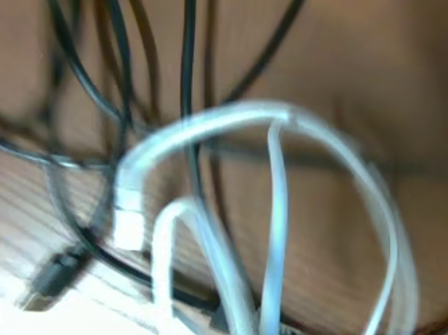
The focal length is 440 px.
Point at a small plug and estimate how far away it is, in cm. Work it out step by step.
Location: (61, 272)
Endpoints: (26, 309), (83, 247)
Size in pixels = sqrt((83 - 26)**2 + (309 - 247)**2) = 84 px
Real size ~ 3.8 cm
Depth = focal length * real size / size in pixels = 440 * 3.8 / 84 = 19.9 cm
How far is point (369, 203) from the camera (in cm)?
19.3
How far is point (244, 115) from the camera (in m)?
0.189
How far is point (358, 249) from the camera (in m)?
0.194
